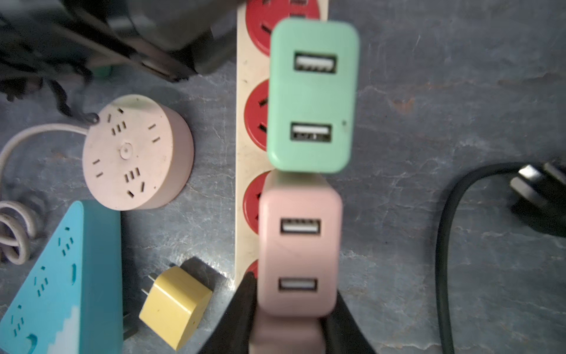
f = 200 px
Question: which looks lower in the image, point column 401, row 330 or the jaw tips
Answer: Point column 401, row 330 is lower in the image.

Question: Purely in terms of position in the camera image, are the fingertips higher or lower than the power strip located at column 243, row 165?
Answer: In the camera image, the fingertips appear lower than the power strip located at column 243, row 165.

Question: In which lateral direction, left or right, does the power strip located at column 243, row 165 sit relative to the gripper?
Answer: Left!

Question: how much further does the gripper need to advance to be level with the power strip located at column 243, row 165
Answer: Around 29 mm to go.

